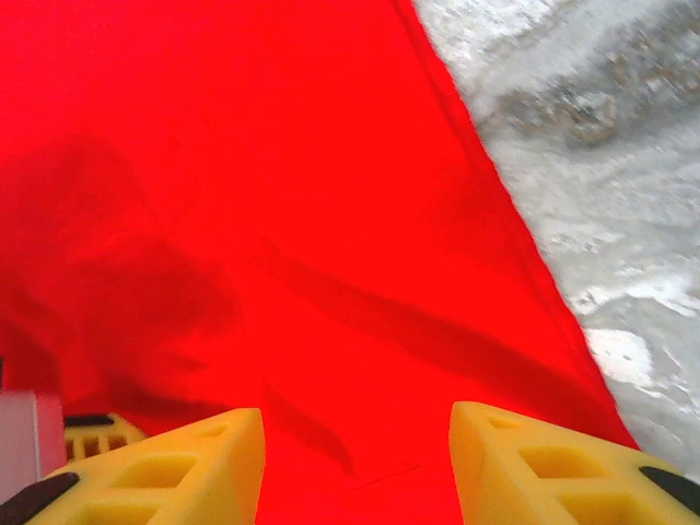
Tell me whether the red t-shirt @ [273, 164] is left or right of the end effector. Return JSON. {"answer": "left"}
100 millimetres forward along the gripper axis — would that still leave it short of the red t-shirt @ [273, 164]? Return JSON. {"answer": true}
